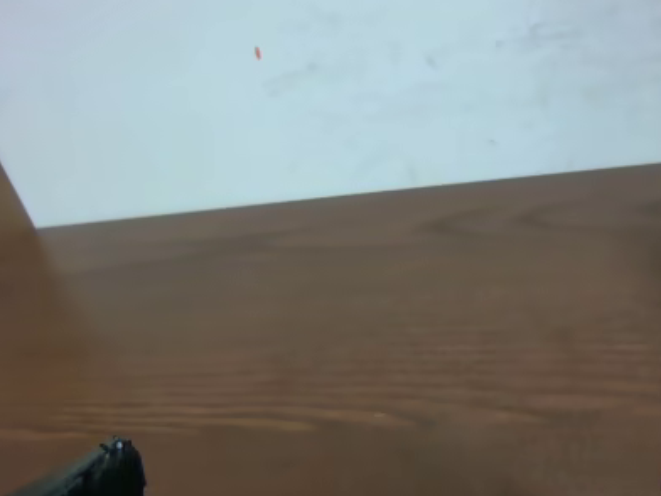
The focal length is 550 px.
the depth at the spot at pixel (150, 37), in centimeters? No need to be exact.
60
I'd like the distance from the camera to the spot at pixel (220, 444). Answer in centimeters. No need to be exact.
34
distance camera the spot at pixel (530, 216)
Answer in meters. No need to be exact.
0.50
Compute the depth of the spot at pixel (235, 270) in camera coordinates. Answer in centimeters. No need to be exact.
53
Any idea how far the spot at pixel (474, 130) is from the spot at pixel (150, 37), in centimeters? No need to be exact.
35
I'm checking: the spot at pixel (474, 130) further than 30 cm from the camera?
Yes.
